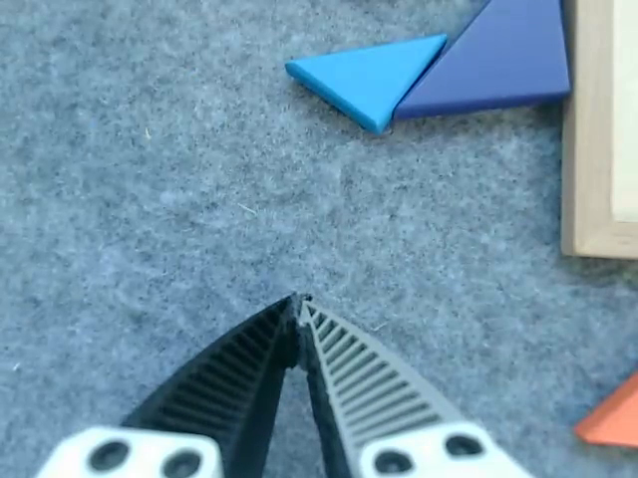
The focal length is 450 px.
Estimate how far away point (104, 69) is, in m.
0.144
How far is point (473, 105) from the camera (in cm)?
12.4
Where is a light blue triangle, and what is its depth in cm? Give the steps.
Position in the image: (374, 75)
Opposite edges: (365, 48), (379, 132)
Size in the image = √((379 - 365)² + (132 - 48)²) = 85 px
Real size ≈ 2.4 cm
Depth = focal length · real size / size in the image = 450 · 2.4 / 85 = 12.7 cm
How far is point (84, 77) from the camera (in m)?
0.145
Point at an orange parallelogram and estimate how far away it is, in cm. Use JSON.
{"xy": [613, 419], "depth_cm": 11.3}
